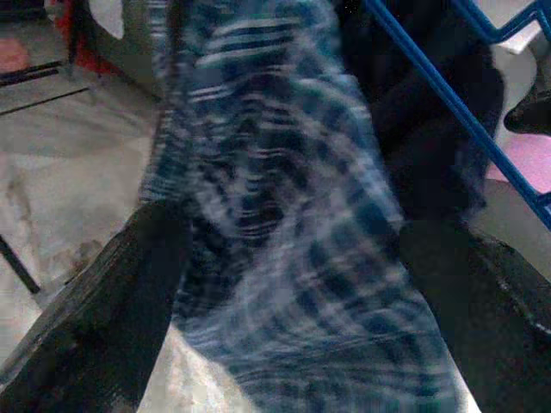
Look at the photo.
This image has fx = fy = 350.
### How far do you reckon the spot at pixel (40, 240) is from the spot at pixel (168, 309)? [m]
~0.906 m

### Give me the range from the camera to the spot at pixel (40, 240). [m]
~0.816 m

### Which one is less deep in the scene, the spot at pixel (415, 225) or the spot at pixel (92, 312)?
the spot at pixel (92, 312)

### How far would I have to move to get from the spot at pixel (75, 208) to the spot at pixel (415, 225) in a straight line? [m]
~0.956 m

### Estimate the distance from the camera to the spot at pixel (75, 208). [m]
~0.877 m

